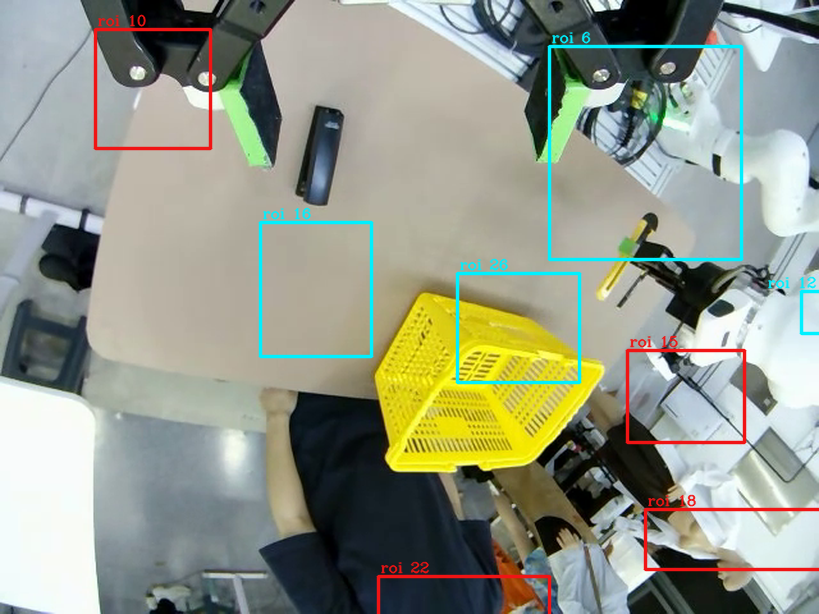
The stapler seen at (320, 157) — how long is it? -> about 118mm
